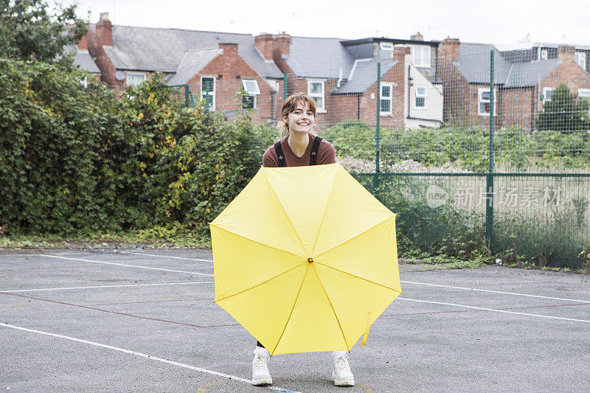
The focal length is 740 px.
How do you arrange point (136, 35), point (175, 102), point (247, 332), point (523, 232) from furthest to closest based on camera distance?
point (136, 35) > point (175, 102) > point (523, 232) > point (247, 332)

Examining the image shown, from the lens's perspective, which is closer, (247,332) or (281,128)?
(281,128)

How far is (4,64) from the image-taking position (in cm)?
1573

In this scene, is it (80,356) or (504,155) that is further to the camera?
(504,155)

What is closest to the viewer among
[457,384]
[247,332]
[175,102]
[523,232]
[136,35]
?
[457,384]

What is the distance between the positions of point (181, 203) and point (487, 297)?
30.9 ft

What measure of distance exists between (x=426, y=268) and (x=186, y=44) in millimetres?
44387

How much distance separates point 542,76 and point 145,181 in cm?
935

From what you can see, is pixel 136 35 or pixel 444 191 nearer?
pixel 444 191

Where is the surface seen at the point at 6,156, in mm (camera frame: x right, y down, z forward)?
(-6034, -832, 15367)

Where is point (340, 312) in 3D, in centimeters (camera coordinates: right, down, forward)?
(29, 74, 467)

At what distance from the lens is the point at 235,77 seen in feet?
148

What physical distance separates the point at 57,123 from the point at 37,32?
16.4 m

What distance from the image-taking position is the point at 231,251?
15.9ft

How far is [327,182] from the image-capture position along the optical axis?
4941 millimetres

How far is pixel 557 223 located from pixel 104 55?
40.1m

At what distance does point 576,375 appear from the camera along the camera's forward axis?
18.1 ft

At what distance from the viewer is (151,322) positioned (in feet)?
24.7

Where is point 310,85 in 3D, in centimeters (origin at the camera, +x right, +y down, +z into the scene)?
(36, -267, 1766)

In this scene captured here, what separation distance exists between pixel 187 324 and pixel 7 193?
9.53m

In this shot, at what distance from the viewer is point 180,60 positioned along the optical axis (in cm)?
5097

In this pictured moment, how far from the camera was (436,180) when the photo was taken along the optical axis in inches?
549

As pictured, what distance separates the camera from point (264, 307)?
15.5 ft
